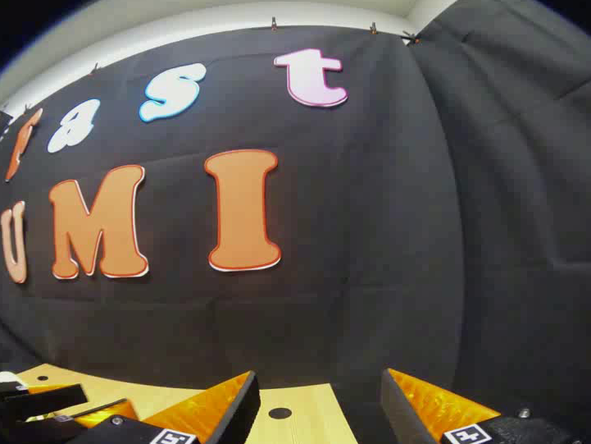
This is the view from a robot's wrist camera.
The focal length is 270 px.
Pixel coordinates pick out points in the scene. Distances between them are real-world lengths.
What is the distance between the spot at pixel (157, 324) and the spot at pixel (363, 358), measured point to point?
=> 55.1 centimeters
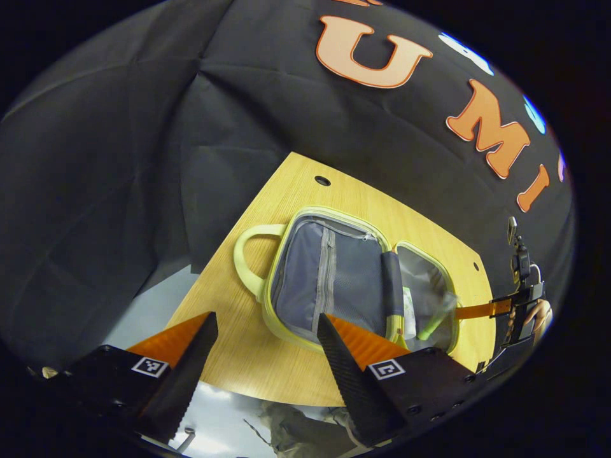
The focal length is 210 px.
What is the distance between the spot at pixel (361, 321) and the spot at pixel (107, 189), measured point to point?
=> 69.8 centimeters
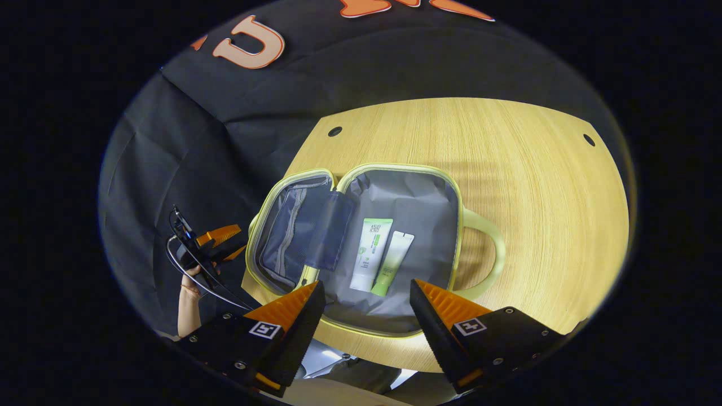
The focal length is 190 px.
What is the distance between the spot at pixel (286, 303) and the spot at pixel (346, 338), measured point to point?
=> 26.5 centimeters
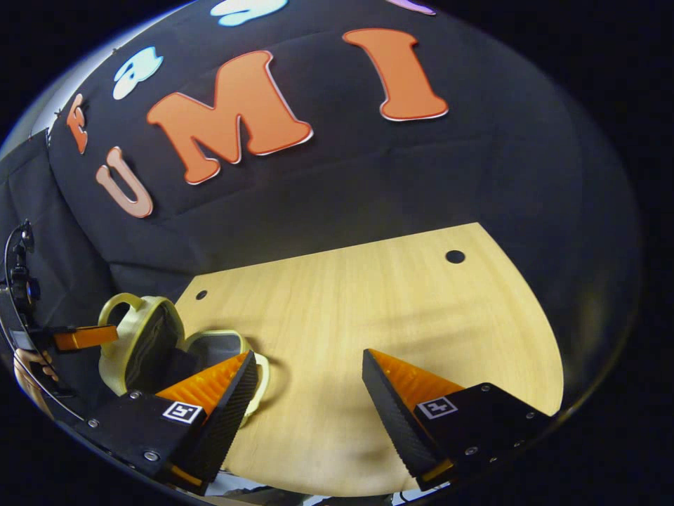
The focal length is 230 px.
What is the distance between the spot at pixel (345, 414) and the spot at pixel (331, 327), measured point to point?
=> 23.3 centimeters
